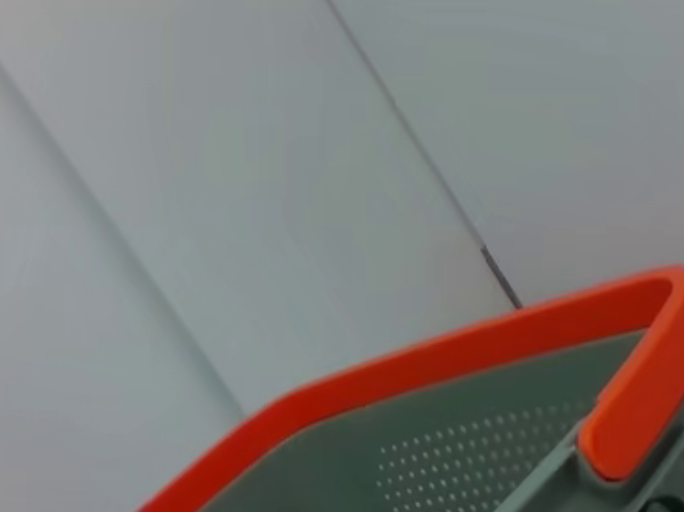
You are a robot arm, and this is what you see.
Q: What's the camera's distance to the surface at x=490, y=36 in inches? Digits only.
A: 20.7
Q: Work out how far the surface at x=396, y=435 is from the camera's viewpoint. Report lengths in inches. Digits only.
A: 24.5
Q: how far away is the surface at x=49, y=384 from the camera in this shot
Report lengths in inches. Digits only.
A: 35.0
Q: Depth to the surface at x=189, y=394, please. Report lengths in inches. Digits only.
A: 37.1
